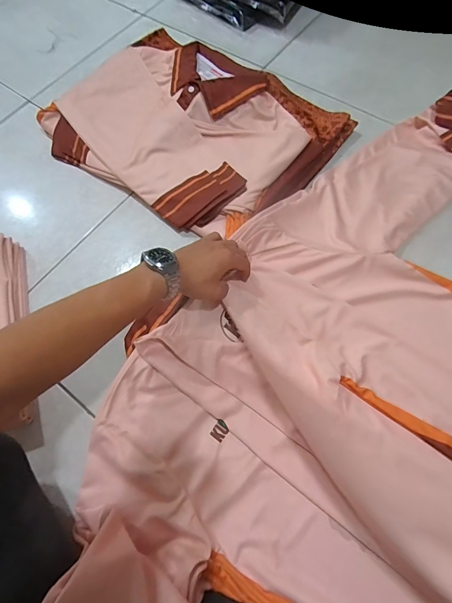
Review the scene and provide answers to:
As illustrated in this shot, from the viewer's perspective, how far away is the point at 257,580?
42.4 centimetres

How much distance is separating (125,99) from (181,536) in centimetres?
80.2

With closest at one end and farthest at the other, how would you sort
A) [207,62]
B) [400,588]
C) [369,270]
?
[400,588] < [369,270] < [207,62]

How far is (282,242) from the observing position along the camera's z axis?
59.7 cm

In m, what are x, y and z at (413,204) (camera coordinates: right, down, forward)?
(0.341, -0.175, 0.615)

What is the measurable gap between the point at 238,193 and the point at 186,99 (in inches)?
9.61

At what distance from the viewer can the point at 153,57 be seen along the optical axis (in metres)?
0.775

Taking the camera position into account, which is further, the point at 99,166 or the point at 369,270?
the point at 99,166

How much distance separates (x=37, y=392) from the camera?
317 millimetres

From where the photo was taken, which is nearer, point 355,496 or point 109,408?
point 355,496

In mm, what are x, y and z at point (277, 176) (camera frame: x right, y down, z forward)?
(95, -233, 630)

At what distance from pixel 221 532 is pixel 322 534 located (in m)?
0.132

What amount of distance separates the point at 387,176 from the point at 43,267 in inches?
26.36

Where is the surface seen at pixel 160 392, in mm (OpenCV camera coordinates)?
(-99, 137, 511)

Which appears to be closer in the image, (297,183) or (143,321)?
(143,321)

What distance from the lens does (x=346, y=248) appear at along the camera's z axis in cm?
58.4

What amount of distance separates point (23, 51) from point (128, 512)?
1.100 meters

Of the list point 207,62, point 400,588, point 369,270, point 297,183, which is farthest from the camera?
point 207,62

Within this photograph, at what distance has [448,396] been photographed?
494 mm

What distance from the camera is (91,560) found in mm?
347

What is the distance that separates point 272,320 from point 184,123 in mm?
439

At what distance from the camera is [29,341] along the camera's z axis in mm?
287

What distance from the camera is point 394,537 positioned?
1.266 ft
